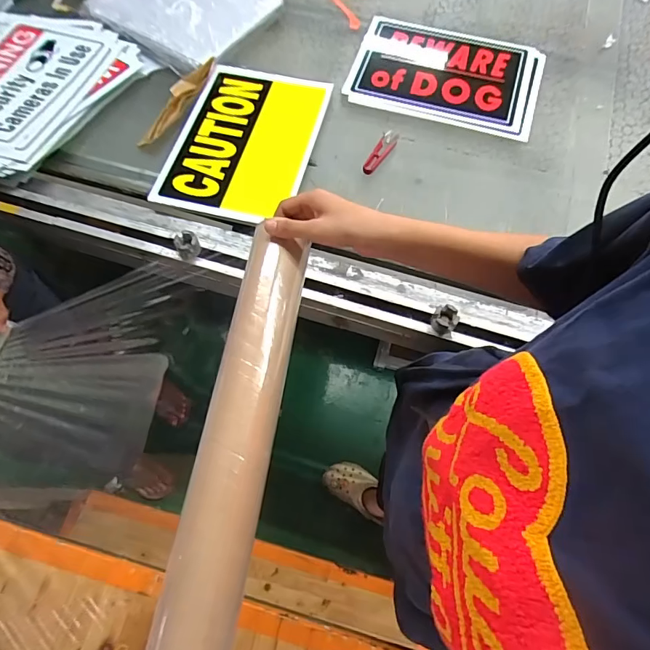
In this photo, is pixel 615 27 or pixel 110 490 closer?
pixel 615 27

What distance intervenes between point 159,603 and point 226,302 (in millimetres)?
511

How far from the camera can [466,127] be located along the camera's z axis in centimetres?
82.6

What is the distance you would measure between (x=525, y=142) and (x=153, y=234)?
0.710m

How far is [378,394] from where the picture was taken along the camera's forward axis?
1.426 meters

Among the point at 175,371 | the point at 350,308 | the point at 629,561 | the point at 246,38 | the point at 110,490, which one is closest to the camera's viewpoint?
the point at 629,561

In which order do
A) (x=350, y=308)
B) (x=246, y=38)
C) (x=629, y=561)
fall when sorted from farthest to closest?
(x=246, y=38) → (x=350, y=308) → (x=629, y=561)

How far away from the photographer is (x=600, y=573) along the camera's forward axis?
17.5cm

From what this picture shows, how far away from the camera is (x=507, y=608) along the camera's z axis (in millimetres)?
204

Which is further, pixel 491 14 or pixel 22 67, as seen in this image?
pixel 491 14

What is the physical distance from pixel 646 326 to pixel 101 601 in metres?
0.687

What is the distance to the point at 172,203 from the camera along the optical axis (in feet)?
2.483

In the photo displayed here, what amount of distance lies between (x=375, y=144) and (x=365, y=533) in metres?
1.048

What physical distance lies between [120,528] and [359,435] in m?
0.739

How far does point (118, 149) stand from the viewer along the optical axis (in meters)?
0.890

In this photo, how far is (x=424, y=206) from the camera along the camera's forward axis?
788 mm

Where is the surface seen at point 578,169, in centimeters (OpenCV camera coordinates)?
(47.6, -29.2, 80.4)

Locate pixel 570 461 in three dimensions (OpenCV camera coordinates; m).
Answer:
(0.119, 0.066, 0.208)

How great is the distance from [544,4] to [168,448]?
5.139 ft

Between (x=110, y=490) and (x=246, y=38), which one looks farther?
(x=110, y=490)

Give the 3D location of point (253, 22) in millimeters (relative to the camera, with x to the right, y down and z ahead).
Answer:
(-153, -646, 915)

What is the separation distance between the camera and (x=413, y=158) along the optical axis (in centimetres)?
80.5

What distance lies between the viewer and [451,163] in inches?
31.89
